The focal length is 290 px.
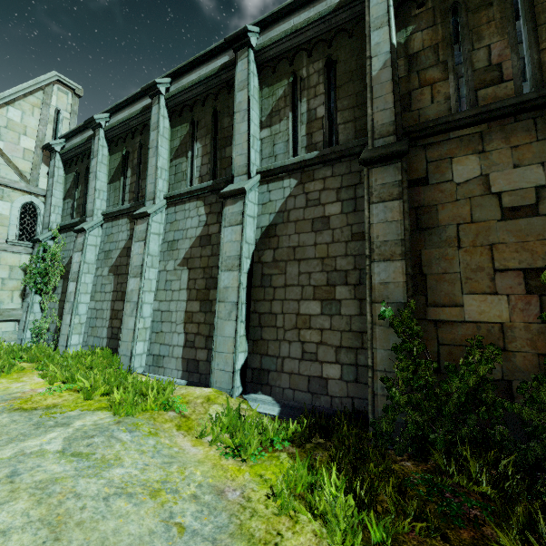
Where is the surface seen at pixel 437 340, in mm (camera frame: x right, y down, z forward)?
(2867, 1175, 5110)

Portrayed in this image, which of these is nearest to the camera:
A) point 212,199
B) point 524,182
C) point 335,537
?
point 335,537

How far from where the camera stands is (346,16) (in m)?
6.85

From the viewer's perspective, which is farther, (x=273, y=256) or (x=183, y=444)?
(x=273, y=256)

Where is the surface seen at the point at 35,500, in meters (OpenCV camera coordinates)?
(-2.27, 2.17, 2.79)

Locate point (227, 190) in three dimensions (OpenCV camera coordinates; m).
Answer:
(-1.18, -2.14, 7.41)

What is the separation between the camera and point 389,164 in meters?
5.54

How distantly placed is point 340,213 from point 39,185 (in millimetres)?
14637

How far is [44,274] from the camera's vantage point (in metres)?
12.8

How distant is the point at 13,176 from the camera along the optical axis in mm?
12660

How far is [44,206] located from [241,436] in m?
14.9

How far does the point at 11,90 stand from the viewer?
41.1ft

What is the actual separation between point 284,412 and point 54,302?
452 inches

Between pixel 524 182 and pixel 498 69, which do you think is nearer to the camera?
pixel 524 182

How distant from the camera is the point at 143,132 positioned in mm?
10830

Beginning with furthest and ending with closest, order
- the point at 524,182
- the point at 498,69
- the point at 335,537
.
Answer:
the point at 498,69
the point at 524,182
the point at 335,537

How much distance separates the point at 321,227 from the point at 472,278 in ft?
9.95

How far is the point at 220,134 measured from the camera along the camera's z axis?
8734 mm

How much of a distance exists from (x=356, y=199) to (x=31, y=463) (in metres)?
6.66

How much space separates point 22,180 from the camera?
508 inches

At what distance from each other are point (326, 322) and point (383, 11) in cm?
675

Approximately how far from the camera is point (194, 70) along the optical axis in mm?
9542

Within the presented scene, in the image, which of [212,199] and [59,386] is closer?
[59,386]
